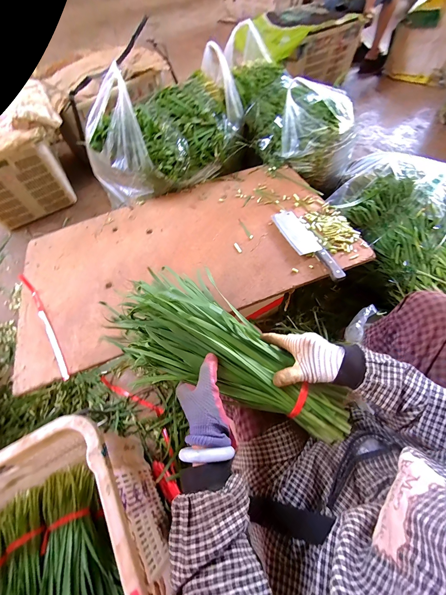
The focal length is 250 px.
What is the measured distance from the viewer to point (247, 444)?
1.366ft

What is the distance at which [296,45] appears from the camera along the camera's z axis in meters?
1.737

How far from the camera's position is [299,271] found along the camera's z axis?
624mm

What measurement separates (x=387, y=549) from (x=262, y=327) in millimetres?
633

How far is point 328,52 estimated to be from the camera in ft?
6.132

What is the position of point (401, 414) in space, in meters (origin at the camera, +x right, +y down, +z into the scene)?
(0.256, 0.167, 0.354)

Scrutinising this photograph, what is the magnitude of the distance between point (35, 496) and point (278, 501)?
0.620 meters

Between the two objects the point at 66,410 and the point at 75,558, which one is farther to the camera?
the point at 66,410

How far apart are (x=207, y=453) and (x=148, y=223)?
2.164 feet

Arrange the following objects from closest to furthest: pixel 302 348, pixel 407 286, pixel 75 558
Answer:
pixel 302 348, pixel 75 558, pixel 407 286

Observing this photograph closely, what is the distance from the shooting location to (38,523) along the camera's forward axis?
576mm

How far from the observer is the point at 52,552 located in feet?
1.762

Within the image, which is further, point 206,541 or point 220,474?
point 220,474

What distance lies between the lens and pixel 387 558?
0.222 m

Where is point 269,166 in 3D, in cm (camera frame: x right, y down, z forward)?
(17.1, -47.6, 90.1)

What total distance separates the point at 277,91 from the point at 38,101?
1.180 m

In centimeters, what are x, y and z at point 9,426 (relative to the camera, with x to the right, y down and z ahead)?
(-65.7, 39.6, 76.1)

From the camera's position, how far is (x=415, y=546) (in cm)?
19.8

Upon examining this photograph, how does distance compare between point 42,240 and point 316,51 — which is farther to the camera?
point 316,51

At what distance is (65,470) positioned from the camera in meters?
0.624

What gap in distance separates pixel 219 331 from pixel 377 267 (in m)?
0.687

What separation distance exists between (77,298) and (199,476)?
0.527 m

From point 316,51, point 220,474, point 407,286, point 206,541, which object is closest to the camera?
point 206,541
